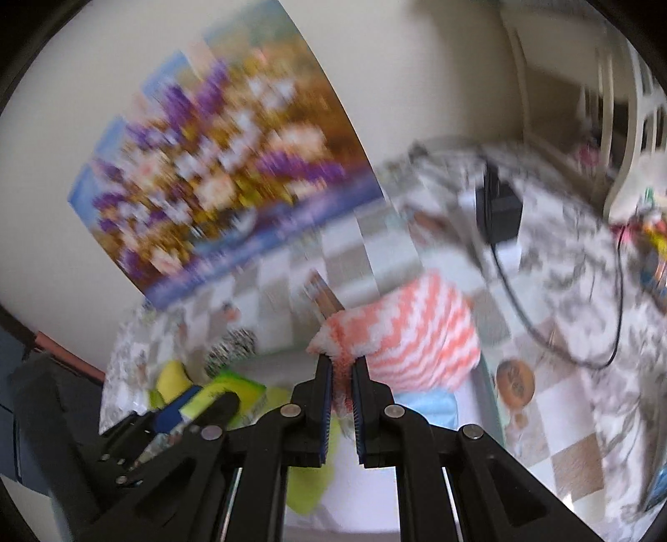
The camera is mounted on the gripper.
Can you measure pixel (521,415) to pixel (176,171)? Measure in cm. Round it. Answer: ~57 centimeters
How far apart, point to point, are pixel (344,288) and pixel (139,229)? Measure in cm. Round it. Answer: Approximately 43 centimeters.
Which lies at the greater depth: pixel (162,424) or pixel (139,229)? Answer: It's pixel (139,229).
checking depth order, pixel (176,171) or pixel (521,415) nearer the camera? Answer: That would be pixel (521,415).
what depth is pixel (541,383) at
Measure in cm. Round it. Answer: Somewhere near 18 centimeters.
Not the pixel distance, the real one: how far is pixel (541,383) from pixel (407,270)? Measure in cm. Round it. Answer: About 20 centimeters.
